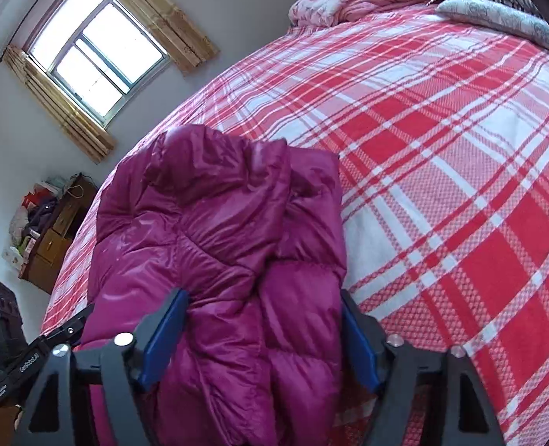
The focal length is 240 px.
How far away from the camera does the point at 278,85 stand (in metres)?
0.38

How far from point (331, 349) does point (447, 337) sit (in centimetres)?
5.6

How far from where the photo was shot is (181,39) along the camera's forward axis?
126.4 centimetres

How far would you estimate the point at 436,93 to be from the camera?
165mm

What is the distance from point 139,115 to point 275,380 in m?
2.19

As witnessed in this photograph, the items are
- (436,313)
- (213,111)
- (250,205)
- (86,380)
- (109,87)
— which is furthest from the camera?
(109,87)

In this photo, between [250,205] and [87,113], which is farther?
[87,113]

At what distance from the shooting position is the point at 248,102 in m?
0.40

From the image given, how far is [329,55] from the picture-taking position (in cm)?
36.5

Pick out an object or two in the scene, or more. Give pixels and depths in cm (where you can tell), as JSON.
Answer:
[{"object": "window", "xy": [96, 50]}, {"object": "cluttered wooden dresser", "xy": [50, 236]}, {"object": "plaid bedspread", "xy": [438, 167], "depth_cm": 12.8}]

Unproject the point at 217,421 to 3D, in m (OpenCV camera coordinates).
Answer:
(-0.021, 0.081, 0.070)

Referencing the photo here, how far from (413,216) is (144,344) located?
0.476ft

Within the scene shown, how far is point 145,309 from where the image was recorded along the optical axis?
10.1cm

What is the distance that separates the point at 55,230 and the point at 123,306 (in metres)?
2.05

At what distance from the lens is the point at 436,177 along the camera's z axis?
0.12 metres

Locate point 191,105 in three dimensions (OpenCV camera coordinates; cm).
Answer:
(-31.4, -45.9, 80.7)

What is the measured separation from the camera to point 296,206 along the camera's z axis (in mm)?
129

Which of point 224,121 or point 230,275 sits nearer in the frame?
point 230,275
